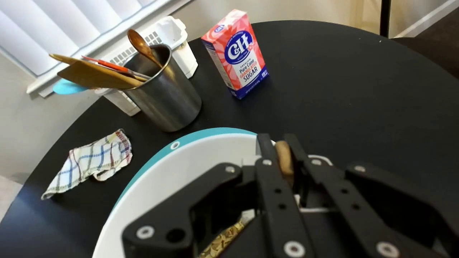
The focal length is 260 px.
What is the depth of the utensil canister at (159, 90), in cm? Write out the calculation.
Physical size ~ 20.4 cm
Edge pixels: (136, 53), (182, 128)
Apparent size = sqrt((182 - 136)**2 + (128 - 53)**2) = 88 px
Depth = focal length * physical size / apparent size = 260 * 20.4 / 88 = 60.3 cm
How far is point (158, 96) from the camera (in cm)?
54.8
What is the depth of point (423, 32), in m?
1.606
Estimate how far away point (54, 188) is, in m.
0.663
